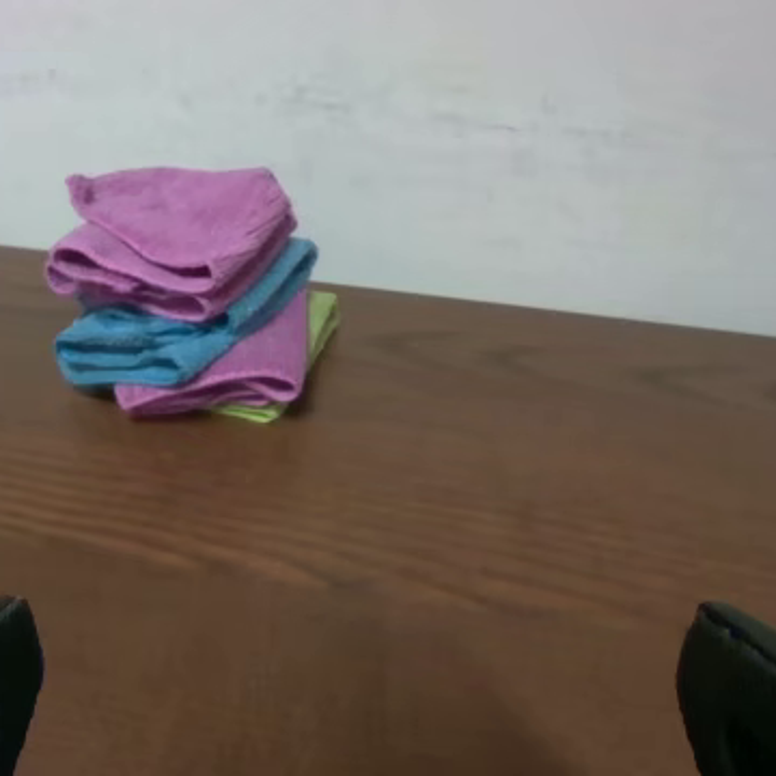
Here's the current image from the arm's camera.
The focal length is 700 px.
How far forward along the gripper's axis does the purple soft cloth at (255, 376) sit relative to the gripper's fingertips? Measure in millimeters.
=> ~299 millimeters.
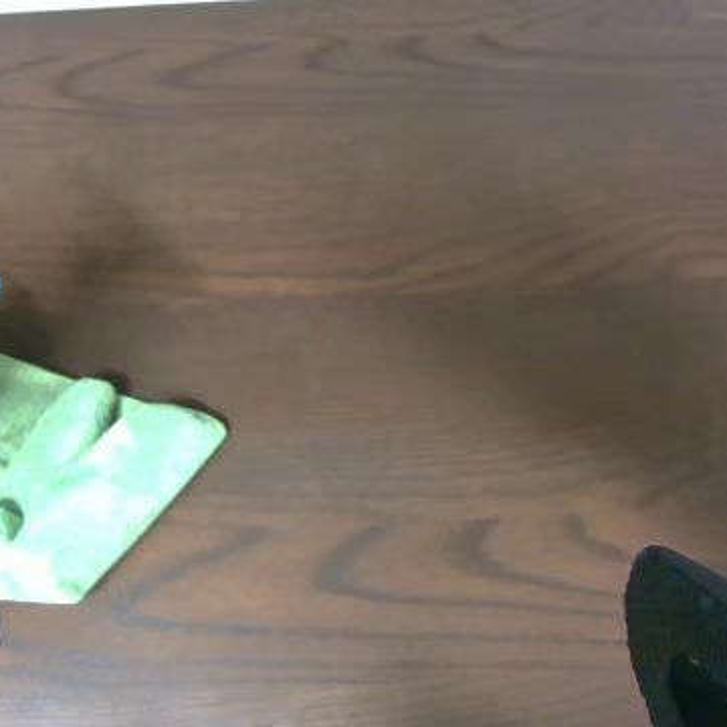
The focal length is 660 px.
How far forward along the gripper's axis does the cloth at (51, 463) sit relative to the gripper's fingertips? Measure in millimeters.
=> ~293 millimeters.
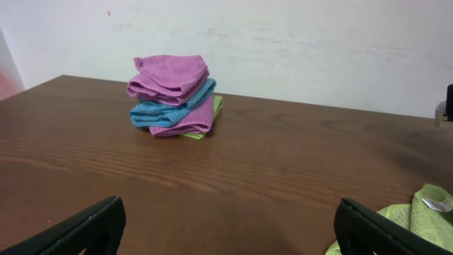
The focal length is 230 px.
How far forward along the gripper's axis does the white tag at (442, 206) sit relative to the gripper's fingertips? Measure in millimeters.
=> ~167 millimeters.
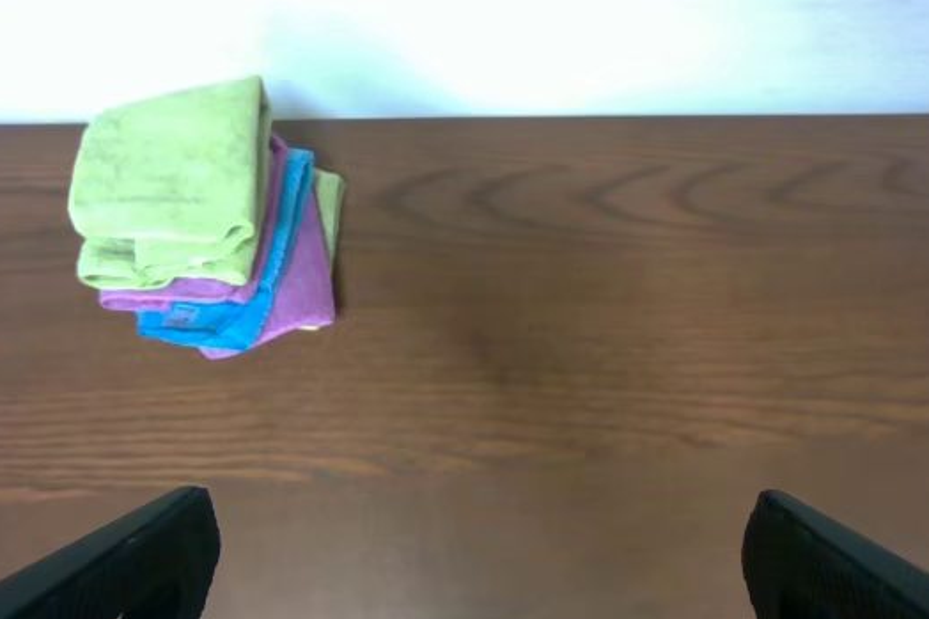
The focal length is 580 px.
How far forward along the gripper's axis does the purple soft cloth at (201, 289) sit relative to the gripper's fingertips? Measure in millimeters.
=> ~299 millimeters.
